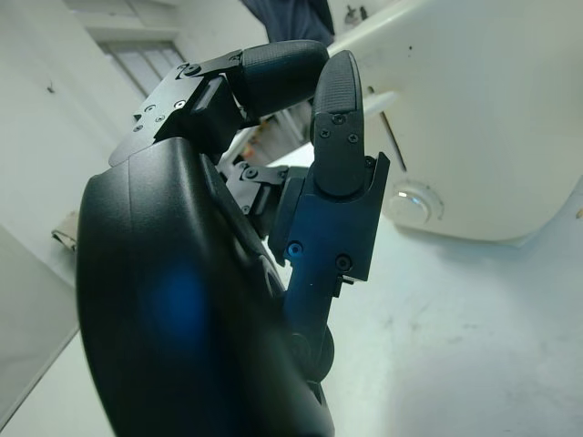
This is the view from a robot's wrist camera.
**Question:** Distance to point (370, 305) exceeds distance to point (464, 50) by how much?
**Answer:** 94 millimeters

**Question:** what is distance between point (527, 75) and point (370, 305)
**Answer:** 177 millimeters

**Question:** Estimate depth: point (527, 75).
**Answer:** 130 millimeters

